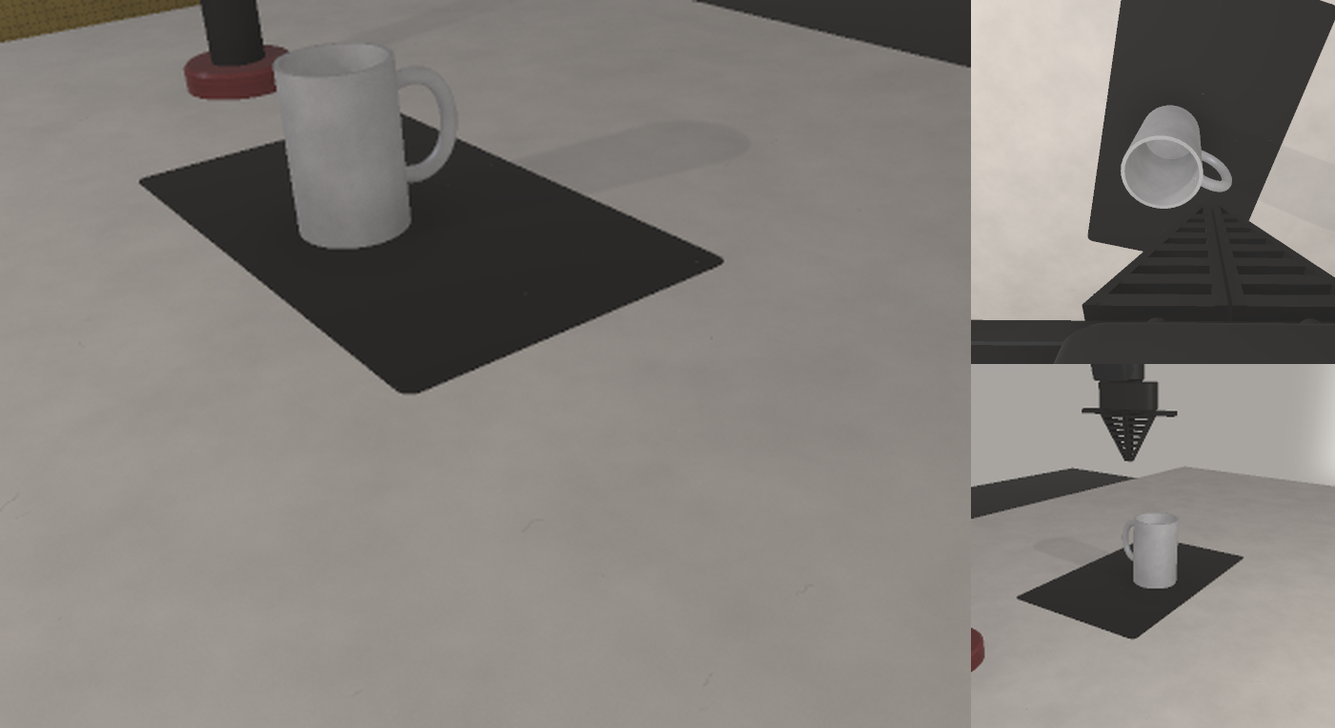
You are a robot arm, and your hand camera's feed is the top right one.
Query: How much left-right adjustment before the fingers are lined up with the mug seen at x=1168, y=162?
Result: It comes to 3.5 cm left.
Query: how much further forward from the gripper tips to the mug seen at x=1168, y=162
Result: Close to 17.3 cm.
